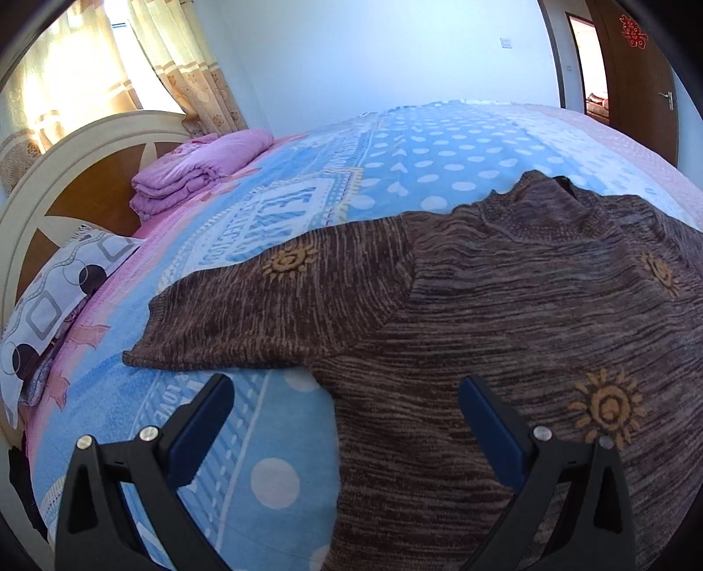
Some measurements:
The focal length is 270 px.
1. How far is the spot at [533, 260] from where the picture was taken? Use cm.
16.2 cm
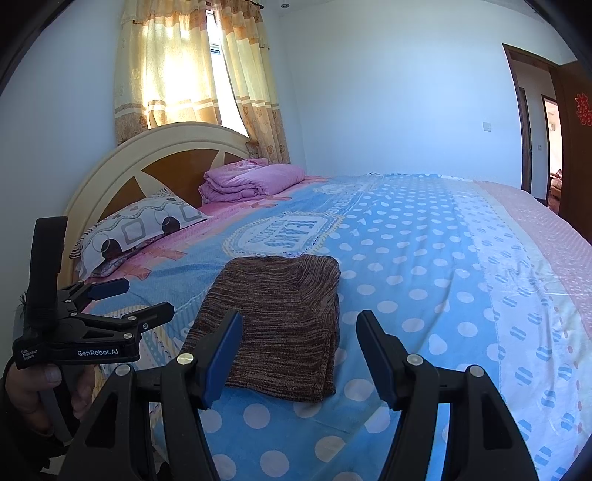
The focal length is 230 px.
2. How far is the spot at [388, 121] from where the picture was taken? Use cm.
181.6 cm
